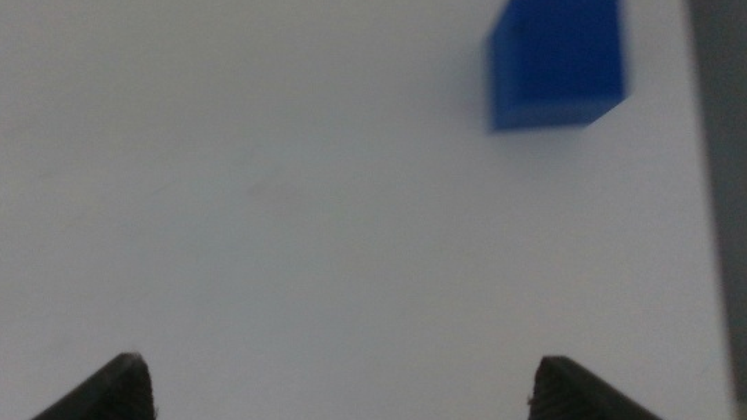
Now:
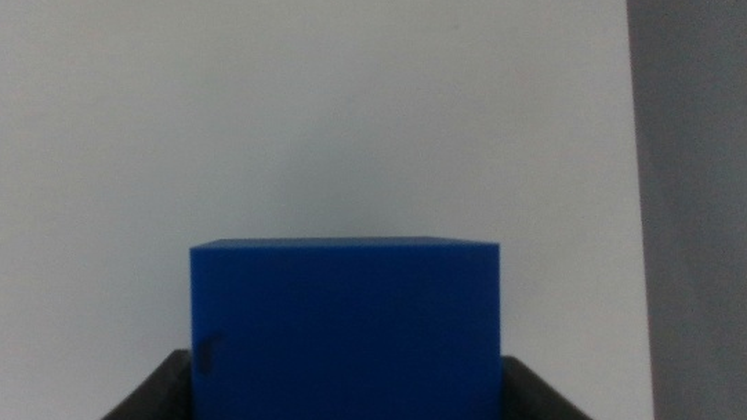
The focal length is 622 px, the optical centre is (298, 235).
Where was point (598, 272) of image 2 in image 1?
[646, 80]
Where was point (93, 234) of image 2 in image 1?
[368, 74]
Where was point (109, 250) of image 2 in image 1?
[377, 82]
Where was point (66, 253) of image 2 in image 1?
[354, 84]
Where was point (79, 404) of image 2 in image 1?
[361, 163]
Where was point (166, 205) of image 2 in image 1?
[407, 56]
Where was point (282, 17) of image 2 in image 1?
out of view
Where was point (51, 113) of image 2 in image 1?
[347, 14]
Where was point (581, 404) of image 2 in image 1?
[641, 150]
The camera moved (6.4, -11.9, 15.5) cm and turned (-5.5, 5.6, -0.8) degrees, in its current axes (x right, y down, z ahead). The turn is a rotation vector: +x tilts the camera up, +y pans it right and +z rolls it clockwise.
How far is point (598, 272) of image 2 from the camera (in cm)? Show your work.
Match in image 1: (646, 80)
Lens distortion: small
With the camera's turn undone = (646, 80) rotated by (5.5, -5.6, 0.8) degrees = (581, 29)
Disparity in y = 29 − 272 = -243 px
Pixels from centre = 29 − 235 = -206 px
Depth = (focal length × move down − pixels from centre × move ahead) ÷ disparity = (622 × (-11.9) − (-206) × 15.5) ÷ (-243) = (-7401.8 − (-3193)) ÷ (-243) = -4208.8 ÷ (-243) = 17.3 cm
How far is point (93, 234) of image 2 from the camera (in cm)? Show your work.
Match in image 1: (368, 74)
Lens distortion: small
With the camera's turn undone = (368, 74) rotated by (5.5, -5.6, 0.8) degrees = (311, 10)
Disparity in y = 10 − 234 = -224 px
Pixels from centre = 10 − 235 = -225 px
Depth = (focal length × move down − pixels from centre × move ahead) ÷ disparity = (622 × (-11.9) − (-225) × 15.5) ÷ (-224) = (-7401.8 − (-3487.5)) ÷ (-224) = -3914.3 ÷ (-224) = 17.5 cm
